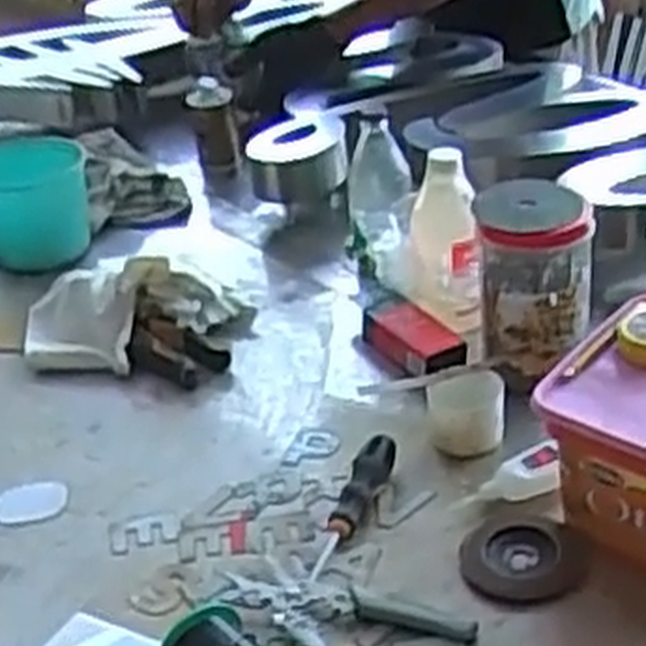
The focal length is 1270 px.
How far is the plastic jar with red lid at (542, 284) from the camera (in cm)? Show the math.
Opposite edges: (513, 179), (529, 387)
Actual size ≈ 19.1 cm
Size in the image = sqrt((529 - 513)^2 + (387 - 179)^2) = 209 px
Depth = focal length * actual size / size in the image = 1270 * 19.1 / 209 = 116.1 cm
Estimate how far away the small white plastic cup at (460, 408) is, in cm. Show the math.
Opposite edges: (462, 369), (462, 460)
Actual size ≈ 8.0 cm
Size in the image = 460 - 369 = 91 px
Depth = focal length * actual size / size in the image = 1270 * 8.0 / 91 = 111.6 cm
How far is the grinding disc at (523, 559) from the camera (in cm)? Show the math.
Opposite edges: (458, 559), (588, 559)
Actual size ≈ 10.3 cm
Size in the image = 588 - 458 = 130 px
Depth = focal length * actual size / size in the image = 1270 * 10.3 / 130 = 100.6 cm
